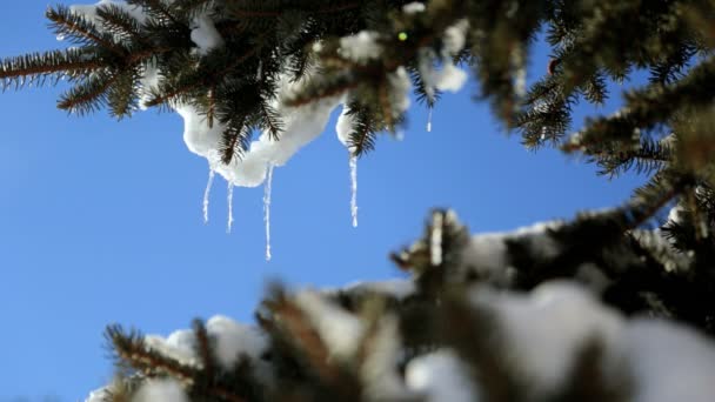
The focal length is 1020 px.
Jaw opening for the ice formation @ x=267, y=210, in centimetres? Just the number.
0.7
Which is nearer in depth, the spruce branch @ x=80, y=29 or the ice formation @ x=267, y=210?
spruce branch
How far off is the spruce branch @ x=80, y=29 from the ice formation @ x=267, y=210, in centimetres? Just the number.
29.5
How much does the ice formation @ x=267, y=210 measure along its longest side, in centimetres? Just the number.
10.6
